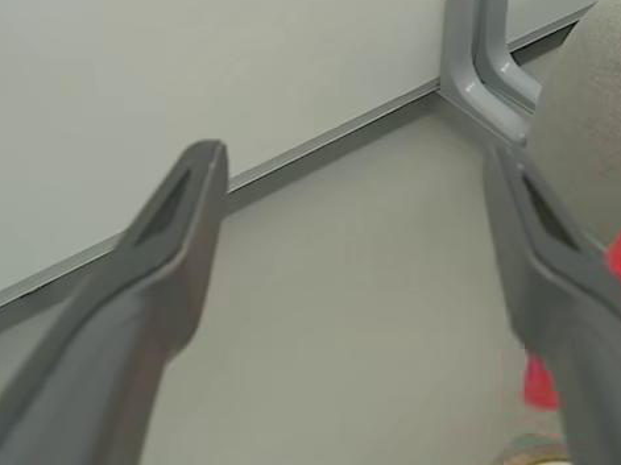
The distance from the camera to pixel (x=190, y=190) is 0.099 meters.
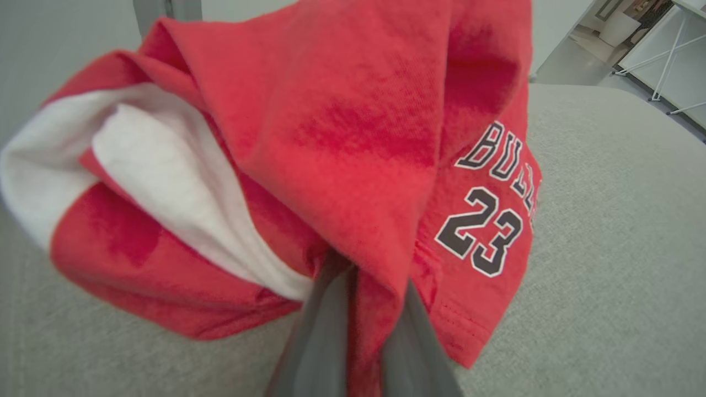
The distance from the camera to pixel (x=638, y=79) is 2.424 meters.
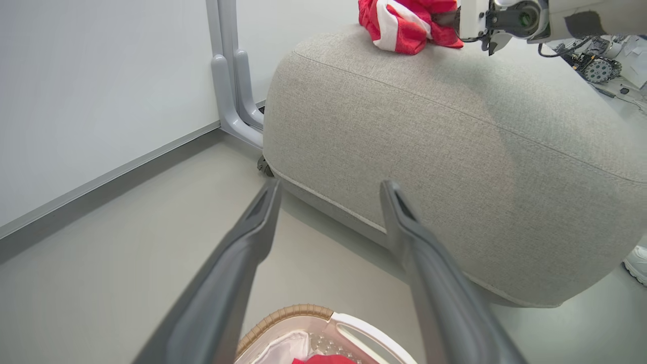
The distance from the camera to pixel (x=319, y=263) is 0.506 meters.
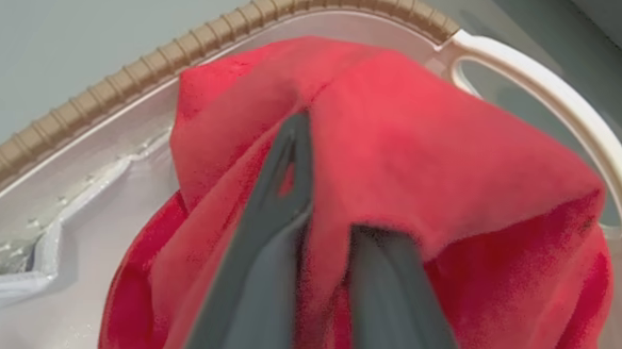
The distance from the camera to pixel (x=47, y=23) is 0.345 meters.
